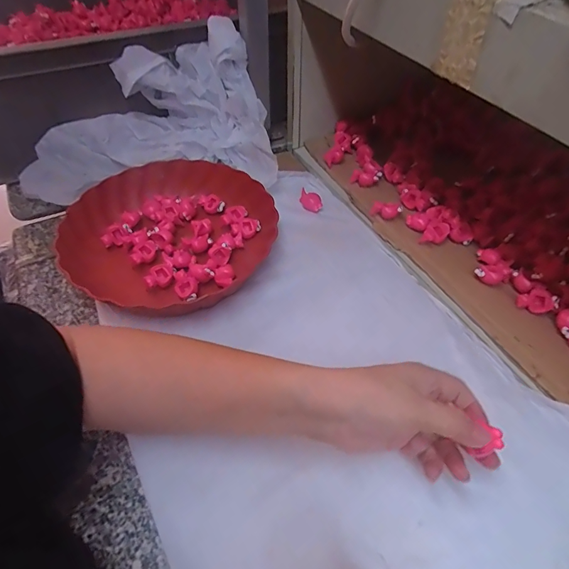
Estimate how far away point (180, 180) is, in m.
0.467
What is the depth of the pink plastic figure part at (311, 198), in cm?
55.0
